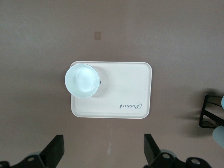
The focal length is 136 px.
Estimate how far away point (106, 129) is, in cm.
55.7
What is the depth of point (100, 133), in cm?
56.1
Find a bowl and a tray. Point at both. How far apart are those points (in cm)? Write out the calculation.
Bowl: at (81, 80), depth ≈ 50.3 cm
Tray: at (119, 101), depth ≈ 53.3 cm
Offset in the image plane ≈ 16.5 cm
Depth offset = 53.3 - 50.3 = 3.0 cm
Straight-line distance = sqrt(offset in the image plane^2 + depth offset^2) = sqrt(16.5^2 + 3.0^2) = 16.8 cm
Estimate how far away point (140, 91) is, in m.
0.523
